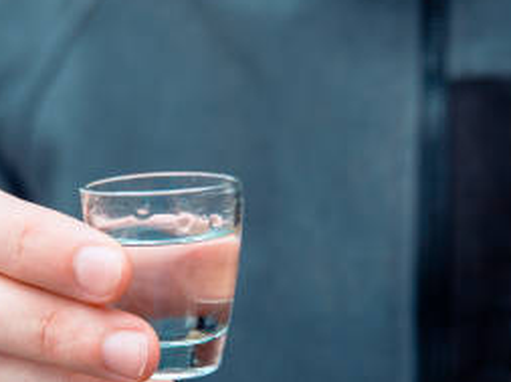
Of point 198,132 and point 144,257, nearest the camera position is point 144,257.
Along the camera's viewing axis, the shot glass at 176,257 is 31.7 centimeters out.
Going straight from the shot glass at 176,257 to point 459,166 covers 15.6 centimeters.
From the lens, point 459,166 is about 41.6 centimeters away.
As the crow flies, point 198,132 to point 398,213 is 9.2 centimeters.
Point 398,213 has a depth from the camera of 41.9 centimeters.
